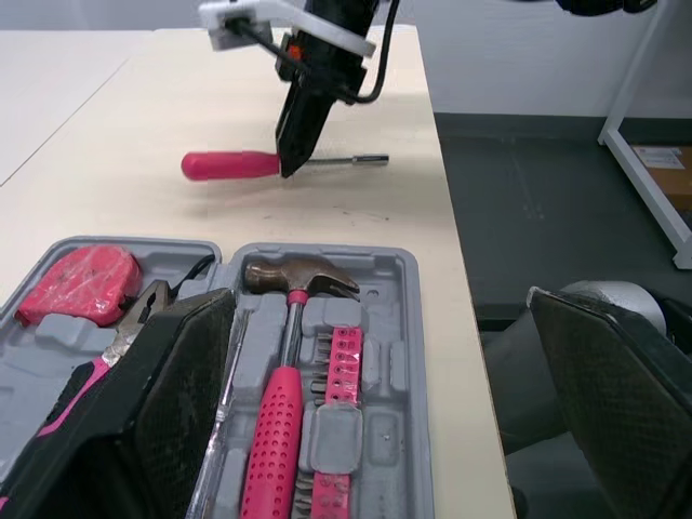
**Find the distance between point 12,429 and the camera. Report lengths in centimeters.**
20.9 cm

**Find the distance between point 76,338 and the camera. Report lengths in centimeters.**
23.8 cm

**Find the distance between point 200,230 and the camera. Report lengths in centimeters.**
32.3 cm

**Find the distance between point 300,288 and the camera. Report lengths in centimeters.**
25.9 cm

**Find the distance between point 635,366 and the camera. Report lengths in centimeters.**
6.7 cm

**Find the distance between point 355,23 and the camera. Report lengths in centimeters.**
27.5 cm

